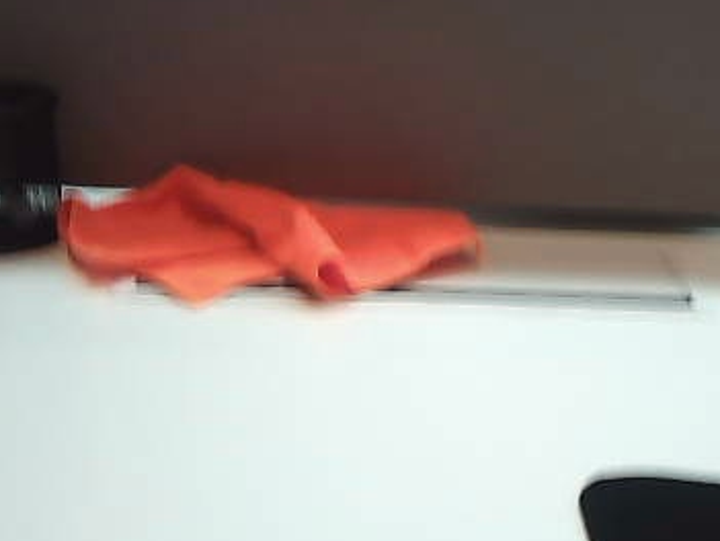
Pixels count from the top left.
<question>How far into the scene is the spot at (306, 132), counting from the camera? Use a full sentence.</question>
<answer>The spot at (306, 132) is at a depth of 71.2 centimeters.</answer>
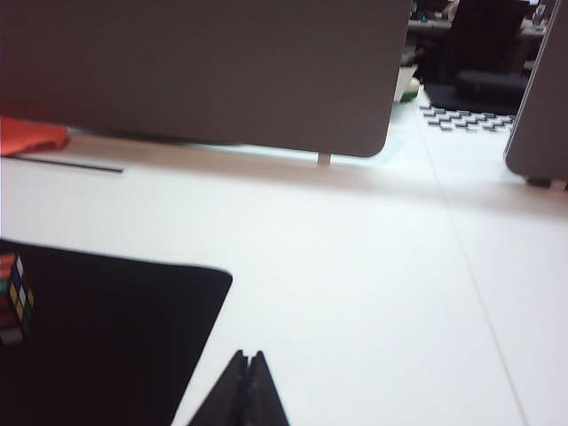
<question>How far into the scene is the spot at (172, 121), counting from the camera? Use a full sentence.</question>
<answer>The spot at (172, 121) is at a depth of 73.7 centimeters.</answer>
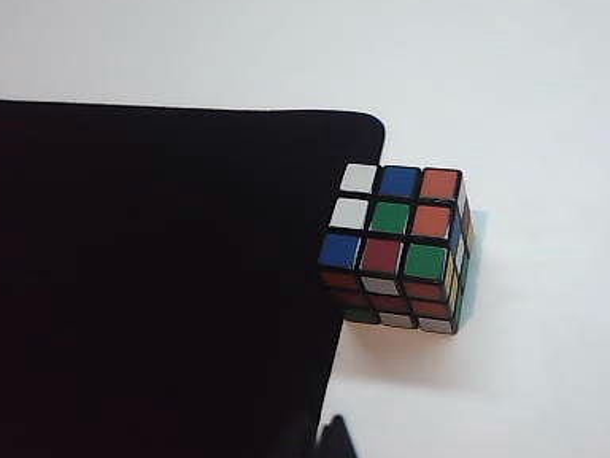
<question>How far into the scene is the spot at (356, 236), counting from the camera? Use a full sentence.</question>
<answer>The spot at (356, 236) is at a depth of 31.9 centimeters.</answer>
